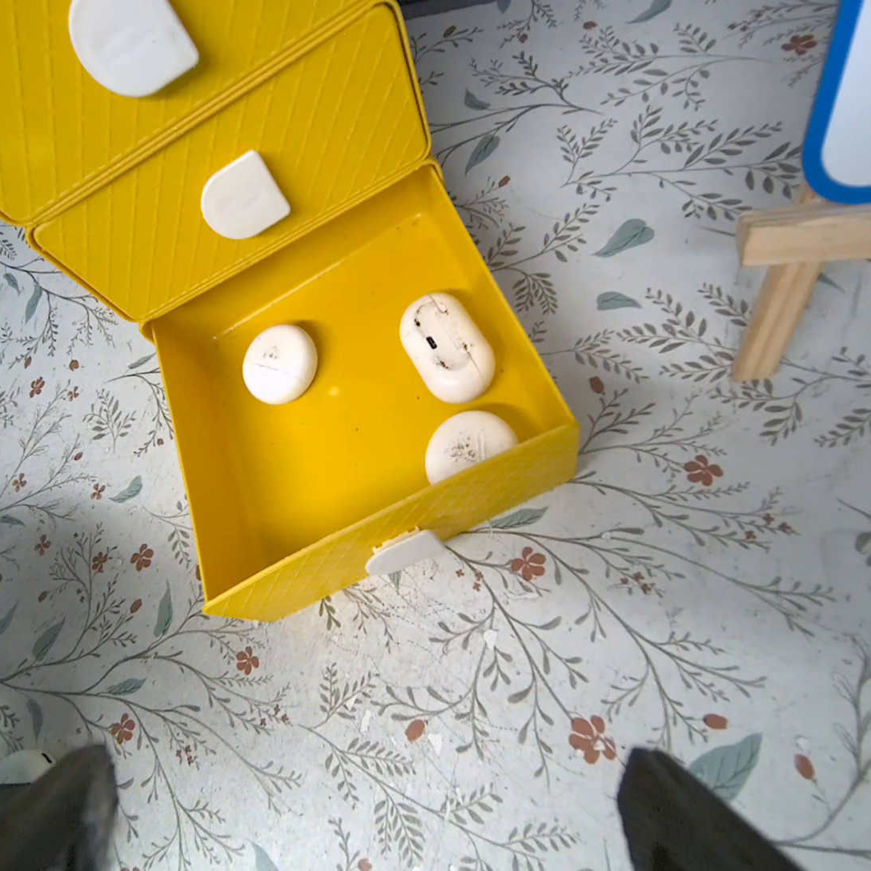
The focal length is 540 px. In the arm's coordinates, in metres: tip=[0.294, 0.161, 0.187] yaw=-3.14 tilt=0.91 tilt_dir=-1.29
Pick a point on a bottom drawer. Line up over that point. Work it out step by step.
Bottom drawer: pixel (307, 482)
Where the gripper would land: (506, 740)
Offset right in the picture: about -0.107 m
Offset up in the picture: about 0.132 m
Picture right, in the arm's axes = (cos(yaw), sin(yaw)) = (cos(-3.14), sin(-3.14)) = (-1.000, -0.002)
Picture up, in the arm's axes = (-sin(yaw), cos(yaw)) = (0.002, -1.000)
Move = offset right * picture right + offset up * picture up = -0.107 * (-1.000, -0.002) + 0.132 * (0.002, -1.000) = (0.107, -0.132) m
New position = tip + move = (0.294, 0.161) + (0.107, -0.132) = (0.401, 0.029) m
Distance to move = sqrt(0.107^2 + (-0.132)^2) = 0.170 m
Lined up before moving (within 0.02 m)? 0.170 >= 0.02, so no
